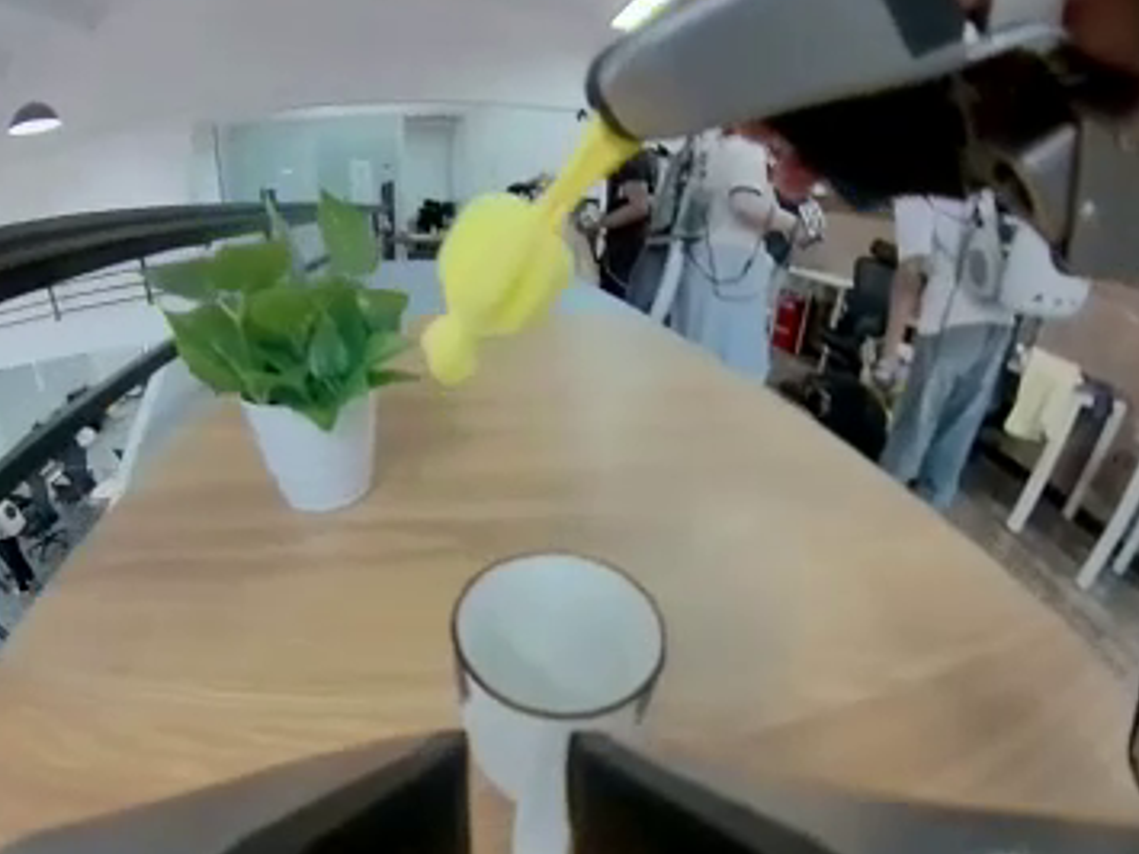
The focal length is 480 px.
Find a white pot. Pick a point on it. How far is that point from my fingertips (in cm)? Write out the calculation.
Where the fingertips would meet: pixel (542, 717), depth ~ 11.0 cm
White pot: pixel (316, 457), depth ~ 35.7 cm
Forward = object depth - fingertip depth = 35.7 - 11.0 = 24.7 cm
Right of the fingertips ~ -15.6 cm
Down from the fingertips ~ -8.2 cm
Distance = sqrt(forward**2 + right**2 + down**2) = sqrt(24.7**2 + (-15.6)**2 + (-8.2)**2) = 30.3 cm
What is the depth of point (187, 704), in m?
0.230
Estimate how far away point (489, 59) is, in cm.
405.6
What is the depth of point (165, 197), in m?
4.231
